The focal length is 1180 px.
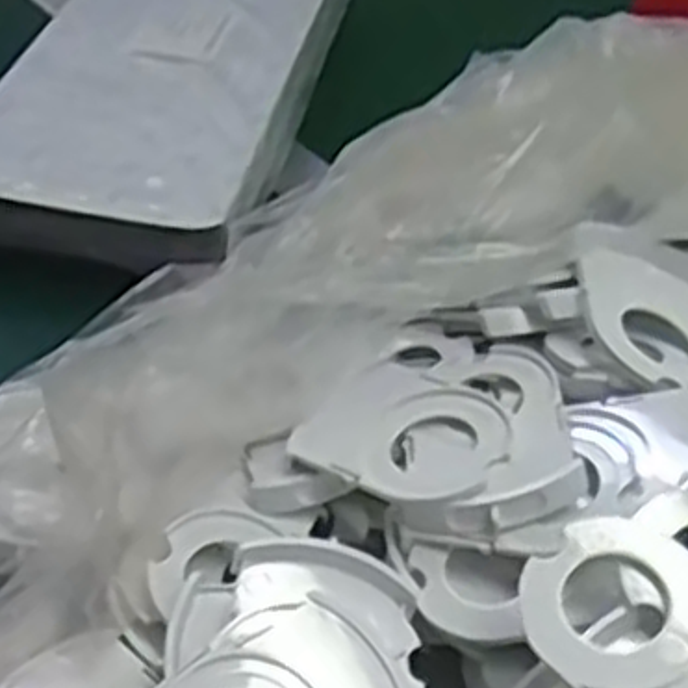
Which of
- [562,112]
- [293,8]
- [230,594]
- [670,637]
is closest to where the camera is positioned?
[670,637]

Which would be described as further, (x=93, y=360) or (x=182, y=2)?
(x=182, y=2)

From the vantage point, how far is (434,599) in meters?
0.375

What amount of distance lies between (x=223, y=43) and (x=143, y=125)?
0.097m

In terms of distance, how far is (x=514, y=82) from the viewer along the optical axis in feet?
1.566

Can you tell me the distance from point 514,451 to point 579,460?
0.86 inches

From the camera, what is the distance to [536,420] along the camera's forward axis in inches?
15.84

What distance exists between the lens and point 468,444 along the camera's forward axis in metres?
0.396

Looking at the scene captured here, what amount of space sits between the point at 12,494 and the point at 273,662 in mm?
100

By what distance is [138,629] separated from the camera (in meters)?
0.376

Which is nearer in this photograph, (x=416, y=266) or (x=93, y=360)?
(x=93, y=360)

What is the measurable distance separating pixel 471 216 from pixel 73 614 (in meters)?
0.212

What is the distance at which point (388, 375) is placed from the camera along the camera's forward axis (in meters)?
0.432

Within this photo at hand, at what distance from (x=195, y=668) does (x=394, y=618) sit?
0.214ft

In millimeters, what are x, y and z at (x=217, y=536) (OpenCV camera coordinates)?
(-43, 66, 402)

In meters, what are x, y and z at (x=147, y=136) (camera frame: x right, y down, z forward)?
(-0.093, -0.097, 0.565)

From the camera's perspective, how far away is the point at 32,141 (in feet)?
1.793

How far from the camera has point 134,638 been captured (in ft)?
1.224

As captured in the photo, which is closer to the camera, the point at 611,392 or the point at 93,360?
the point at 93,360

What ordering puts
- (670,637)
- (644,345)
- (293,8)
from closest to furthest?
1. (670,637)
2. (644,345)
3. (293,8)

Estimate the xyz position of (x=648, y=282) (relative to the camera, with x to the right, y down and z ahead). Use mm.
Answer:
(112, -22, 445)

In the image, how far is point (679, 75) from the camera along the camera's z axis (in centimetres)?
48.4

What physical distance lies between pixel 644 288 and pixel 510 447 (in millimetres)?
93
